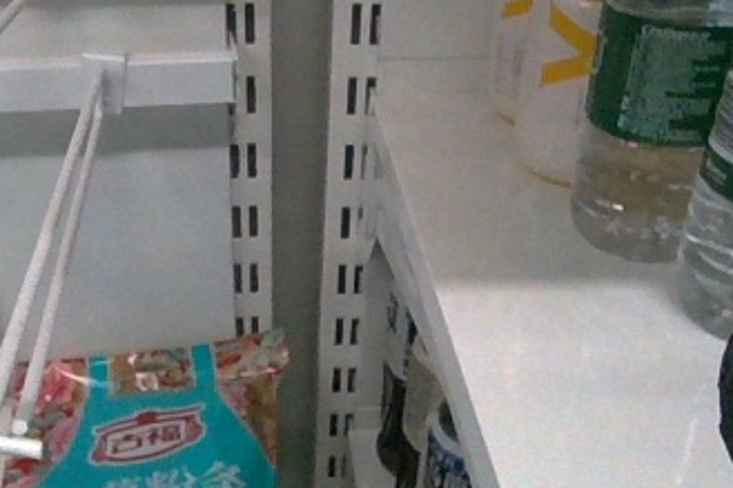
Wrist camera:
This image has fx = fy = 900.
Checking alignment with the white shelf board @ (x=575, y=371): does the arm go left or right?
1: right
2: left
Answer: 1
Does the white label @ (x=562, y=36) appear on the right-hand side relative to the gripper?
1: Yes
2: No
Answer: 1
If the hand keeps moving straight where it points, how far until the fingertips are level with the white label @ (x=562, y=36)?
1: 15.8 centimeters
2: 7.3 centimeters
3: 34.1 centimeters
Answer: 3
